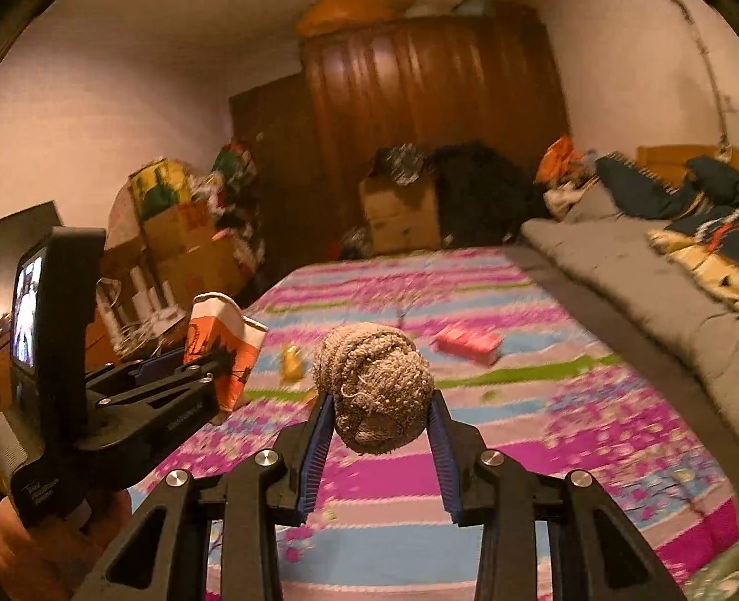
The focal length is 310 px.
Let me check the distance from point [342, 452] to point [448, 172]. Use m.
1.76 metres
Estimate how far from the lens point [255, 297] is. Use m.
2.13 metres
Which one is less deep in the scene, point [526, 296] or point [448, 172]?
Point [526, 296]
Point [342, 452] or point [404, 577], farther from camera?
Point [342, 452]
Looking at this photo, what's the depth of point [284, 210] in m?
2.59 metres
